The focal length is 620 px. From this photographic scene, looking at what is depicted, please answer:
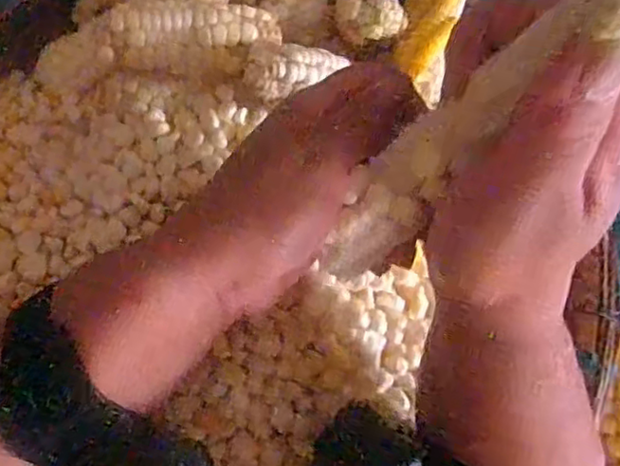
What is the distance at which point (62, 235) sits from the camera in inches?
11.51

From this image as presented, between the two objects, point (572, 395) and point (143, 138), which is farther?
point (143, 138)

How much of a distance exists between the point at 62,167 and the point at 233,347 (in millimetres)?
127

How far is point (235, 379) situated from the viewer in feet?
0.946

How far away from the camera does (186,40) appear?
296mm

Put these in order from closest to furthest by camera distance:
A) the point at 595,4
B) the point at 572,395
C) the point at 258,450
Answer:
the point at 595,4
the point at 572,395
the point at 258,450

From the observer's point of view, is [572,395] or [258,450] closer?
[572,395]

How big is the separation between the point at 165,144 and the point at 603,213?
196 mm

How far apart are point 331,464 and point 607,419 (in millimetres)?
163

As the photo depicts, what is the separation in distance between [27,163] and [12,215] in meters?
0.030

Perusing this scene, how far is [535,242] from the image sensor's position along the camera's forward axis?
7.68 inches

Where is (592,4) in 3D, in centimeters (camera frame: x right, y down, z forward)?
(7.0, -6.0, 16.5)

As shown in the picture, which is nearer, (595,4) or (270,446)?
(595,4)

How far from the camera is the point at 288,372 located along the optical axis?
0.295 metres

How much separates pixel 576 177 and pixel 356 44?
185mm

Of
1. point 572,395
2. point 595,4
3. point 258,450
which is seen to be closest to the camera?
point 595,4

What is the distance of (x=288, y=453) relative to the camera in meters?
0.294

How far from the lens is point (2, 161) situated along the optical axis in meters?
0.308

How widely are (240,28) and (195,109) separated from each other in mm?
49

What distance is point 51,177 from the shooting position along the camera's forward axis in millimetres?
304

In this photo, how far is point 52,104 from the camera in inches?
13.15

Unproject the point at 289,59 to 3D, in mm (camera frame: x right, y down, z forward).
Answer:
(-11, -84, 290)

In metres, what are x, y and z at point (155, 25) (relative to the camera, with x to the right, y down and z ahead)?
(-0.079, -0.105, 0.291)
